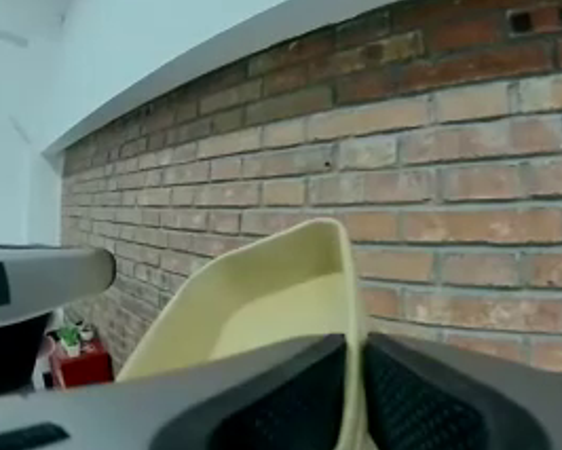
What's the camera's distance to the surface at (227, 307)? 0.212 meters
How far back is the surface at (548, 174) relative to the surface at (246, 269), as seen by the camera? 0.094 meters
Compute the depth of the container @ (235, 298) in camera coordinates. 0.213 meters
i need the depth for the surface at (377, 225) 0.473 meters
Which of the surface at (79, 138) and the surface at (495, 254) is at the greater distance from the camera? the surface at (79, 138)
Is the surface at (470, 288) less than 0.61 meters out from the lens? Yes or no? yes
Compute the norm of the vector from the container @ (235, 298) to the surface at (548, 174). 0.383 meters
